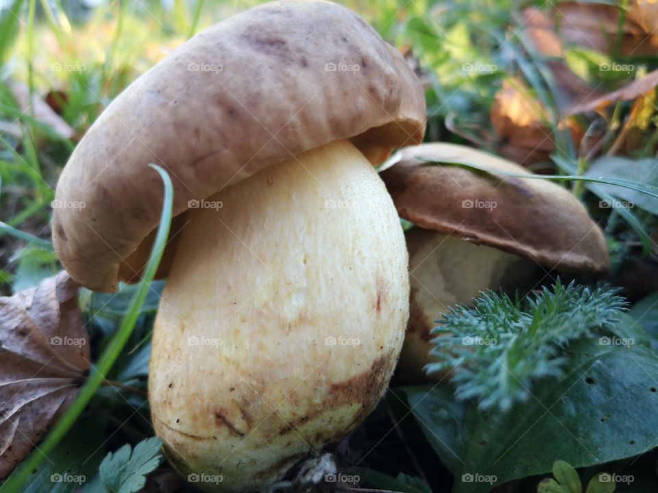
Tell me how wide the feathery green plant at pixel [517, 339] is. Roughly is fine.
1 in

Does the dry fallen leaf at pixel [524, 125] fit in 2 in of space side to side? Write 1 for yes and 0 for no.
1

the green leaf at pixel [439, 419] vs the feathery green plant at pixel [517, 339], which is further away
the green leaf

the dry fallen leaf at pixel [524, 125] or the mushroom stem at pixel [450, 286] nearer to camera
the mushroom stem

